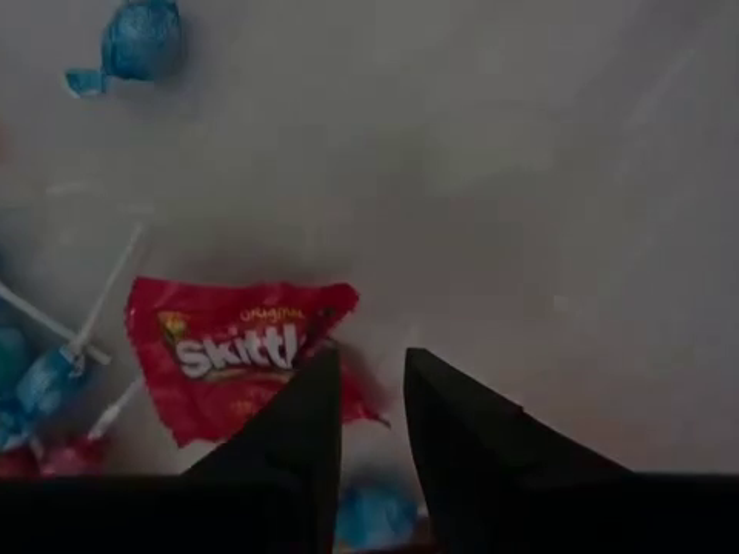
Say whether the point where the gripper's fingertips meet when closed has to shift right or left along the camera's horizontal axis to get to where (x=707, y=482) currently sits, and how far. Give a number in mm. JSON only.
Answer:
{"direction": "right", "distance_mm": 23}

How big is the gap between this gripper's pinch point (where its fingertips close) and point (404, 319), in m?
0.066

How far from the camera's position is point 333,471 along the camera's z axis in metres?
0.092

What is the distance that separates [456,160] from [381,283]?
0.047 meters

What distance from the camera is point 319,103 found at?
0.160m

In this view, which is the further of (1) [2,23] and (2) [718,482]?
(1) [2,23]

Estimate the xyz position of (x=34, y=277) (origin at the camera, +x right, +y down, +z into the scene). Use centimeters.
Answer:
(-12.1, 0.0, 17.0)

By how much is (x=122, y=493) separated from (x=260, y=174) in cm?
14.1

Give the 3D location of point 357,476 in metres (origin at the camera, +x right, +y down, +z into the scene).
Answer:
(-0.005, 0.075, 0.188)

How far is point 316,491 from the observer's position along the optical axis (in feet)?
0.220

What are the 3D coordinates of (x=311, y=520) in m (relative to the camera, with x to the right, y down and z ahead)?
(-0.008, 0.032, 0.064)

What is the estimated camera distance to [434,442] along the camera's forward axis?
8.4cm

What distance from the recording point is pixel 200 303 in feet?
0.504

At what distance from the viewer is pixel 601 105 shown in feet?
0.531

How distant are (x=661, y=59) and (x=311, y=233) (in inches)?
4.75

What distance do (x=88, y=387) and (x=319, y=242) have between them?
102 millimetres

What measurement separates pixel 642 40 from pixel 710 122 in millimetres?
34

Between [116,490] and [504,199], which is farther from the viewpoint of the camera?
[504,199]

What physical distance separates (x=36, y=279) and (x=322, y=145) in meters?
0.114

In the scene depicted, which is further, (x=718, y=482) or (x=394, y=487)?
(x=394, y=487)

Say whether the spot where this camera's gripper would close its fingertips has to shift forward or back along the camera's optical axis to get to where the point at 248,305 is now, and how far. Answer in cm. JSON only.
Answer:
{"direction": "forward", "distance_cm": 4.6}

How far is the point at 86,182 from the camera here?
163 mm

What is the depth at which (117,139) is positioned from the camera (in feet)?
0.527

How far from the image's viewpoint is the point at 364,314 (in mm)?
175

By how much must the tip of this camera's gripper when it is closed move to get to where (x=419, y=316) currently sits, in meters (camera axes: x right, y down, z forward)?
(0.016, -0.007, 0.065)
